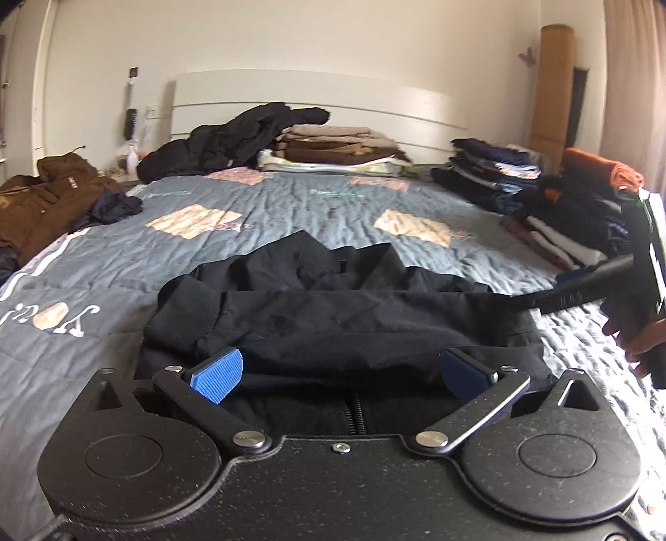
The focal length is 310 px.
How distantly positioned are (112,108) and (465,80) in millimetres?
2097

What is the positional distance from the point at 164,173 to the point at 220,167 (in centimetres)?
23.6

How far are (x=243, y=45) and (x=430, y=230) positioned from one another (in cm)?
141.4

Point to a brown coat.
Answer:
(45,195)

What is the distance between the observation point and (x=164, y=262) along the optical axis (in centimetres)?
45.1

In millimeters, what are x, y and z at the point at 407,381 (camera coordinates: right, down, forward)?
(61, 98, 271)

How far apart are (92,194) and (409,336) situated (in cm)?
96.4

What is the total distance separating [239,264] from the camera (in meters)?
0.390

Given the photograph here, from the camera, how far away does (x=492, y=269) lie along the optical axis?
22.49 inches

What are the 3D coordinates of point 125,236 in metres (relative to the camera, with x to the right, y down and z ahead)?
(-0.443, -0.079, 0.531)

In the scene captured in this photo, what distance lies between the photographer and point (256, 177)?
1.053m

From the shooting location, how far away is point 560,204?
0.648 m

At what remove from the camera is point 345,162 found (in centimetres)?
121.2

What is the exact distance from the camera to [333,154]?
1.191m

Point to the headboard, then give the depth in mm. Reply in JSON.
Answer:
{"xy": [316, 96], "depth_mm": 1413}

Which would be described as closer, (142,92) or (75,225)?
(75,225)

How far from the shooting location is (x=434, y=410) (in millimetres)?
254

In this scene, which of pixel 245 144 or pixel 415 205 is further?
pixel 245 144

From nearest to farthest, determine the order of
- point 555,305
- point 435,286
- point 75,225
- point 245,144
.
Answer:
1. point 555,305
2. point 435,286
3. point 75,225
4. point 245,144

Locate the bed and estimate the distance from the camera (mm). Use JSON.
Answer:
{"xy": [291, 207], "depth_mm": 768}
